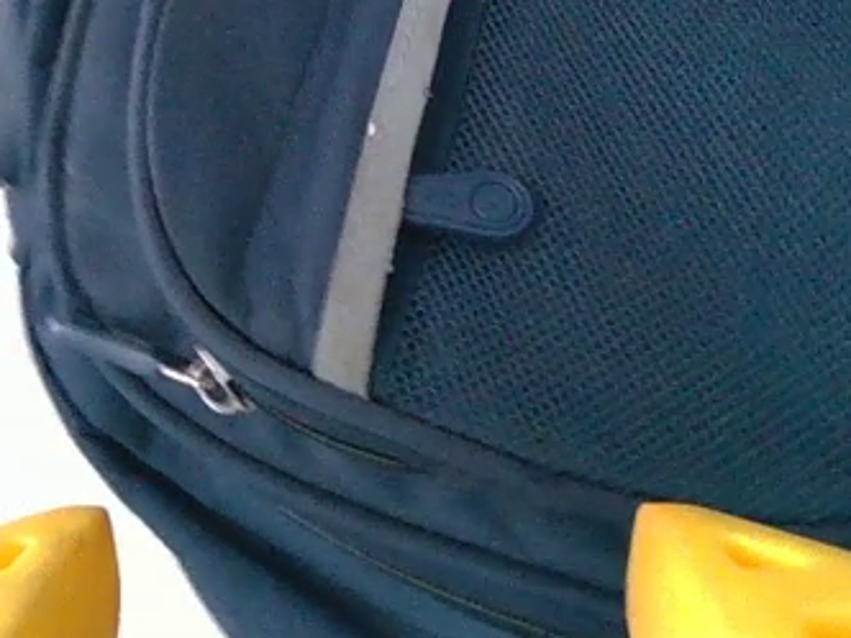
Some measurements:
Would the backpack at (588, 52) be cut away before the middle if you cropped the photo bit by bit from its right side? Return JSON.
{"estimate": "yes"}
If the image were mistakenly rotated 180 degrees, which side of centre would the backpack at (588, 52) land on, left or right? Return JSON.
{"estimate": "left"}
